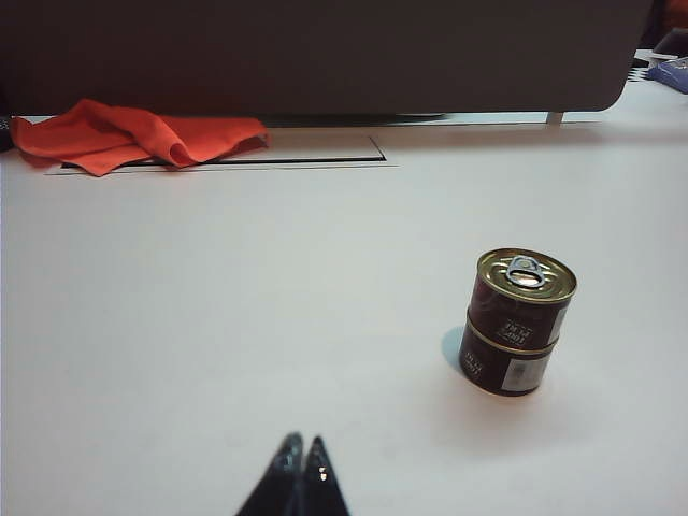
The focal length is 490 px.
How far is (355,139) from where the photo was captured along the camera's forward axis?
670 millimetres

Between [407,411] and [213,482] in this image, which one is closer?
[213,482]

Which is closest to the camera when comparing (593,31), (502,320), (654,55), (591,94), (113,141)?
(502,320)

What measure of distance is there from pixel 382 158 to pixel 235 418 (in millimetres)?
420

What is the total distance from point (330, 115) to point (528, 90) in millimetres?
296

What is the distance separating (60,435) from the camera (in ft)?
0.84

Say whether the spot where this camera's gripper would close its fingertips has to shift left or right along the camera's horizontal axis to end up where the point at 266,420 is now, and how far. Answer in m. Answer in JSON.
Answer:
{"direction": "left", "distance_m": 0.039}

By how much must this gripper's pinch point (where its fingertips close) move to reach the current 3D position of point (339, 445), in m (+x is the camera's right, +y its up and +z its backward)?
(0.002, -0.060, -0.163)

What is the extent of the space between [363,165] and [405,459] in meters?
0.41

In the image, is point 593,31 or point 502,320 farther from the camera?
point 593,31

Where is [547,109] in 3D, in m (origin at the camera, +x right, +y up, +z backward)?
(0.299, 0.231, -0.753)

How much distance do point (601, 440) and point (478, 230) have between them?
0.771 feet

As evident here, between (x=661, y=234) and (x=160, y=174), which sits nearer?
(x=661, y=234)

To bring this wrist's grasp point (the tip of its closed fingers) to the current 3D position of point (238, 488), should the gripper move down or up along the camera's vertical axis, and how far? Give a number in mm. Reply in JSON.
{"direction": "down", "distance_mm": 72}

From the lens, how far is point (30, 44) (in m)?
0.57

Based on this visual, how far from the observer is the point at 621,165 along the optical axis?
2.091ft

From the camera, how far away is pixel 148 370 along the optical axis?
29.6cm

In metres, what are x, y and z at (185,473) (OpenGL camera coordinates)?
(-0.082, -0.105, -0.241)

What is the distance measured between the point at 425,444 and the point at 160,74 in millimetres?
558

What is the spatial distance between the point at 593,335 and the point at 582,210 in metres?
0.22

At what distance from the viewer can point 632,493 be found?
243 mm

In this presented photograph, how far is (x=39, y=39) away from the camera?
565 millimetres

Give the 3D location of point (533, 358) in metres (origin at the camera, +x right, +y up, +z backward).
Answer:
(0.102, -0.056, -0.276)

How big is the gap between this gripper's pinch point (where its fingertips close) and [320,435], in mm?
178

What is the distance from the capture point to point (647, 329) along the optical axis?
0.35 m

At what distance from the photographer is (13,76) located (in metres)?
0.58

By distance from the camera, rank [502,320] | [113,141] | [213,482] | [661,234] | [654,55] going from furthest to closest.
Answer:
1. [654,55]
2. [113,141]
3. [661,234]
4. [502,320]
5. [213,482]
